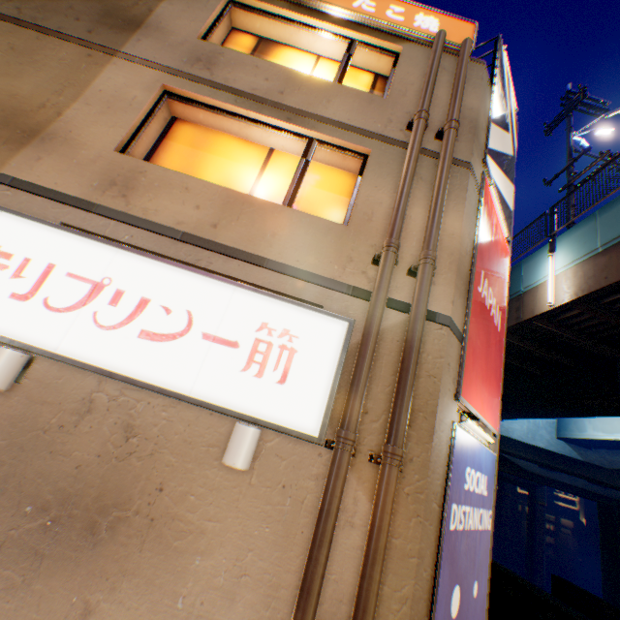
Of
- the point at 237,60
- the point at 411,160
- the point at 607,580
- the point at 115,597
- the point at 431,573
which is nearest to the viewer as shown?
the point at 115,597

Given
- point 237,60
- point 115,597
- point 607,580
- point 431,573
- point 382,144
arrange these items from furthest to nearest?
point 607,580
point 237,60
point 382,144
point 431,573
point 115,597

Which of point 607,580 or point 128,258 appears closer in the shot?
point 128,258

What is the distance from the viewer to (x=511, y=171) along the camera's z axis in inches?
328

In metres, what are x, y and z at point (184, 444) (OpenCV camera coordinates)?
(-1.40, 1.49, 3.45)

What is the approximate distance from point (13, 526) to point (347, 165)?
258 inches

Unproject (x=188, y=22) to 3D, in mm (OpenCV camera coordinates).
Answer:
(-2322, -5487, 5922)

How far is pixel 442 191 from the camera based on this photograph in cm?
464

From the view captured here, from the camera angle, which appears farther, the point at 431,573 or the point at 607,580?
the point at 607,580

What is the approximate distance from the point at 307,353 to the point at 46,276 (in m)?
3.25

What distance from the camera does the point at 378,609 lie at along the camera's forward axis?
10.2 feet

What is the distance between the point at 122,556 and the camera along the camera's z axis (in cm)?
305

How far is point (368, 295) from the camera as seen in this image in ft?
14.2

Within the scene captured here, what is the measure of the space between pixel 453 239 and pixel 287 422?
3.69 metres

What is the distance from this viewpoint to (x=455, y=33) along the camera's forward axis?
6.51 m

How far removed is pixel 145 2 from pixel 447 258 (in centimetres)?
747

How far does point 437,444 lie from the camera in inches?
152

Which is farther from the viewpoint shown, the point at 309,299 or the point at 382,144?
the point at 382,144

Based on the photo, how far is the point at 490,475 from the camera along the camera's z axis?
5.59 metres

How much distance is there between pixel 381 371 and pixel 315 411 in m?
1.04

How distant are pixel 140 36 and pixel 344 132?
415 cm

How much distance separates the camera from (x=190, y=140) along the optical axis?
567 centimetres

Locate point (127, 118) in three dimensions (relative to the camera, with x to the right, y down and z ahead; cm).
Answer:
(-292, -306, 495)
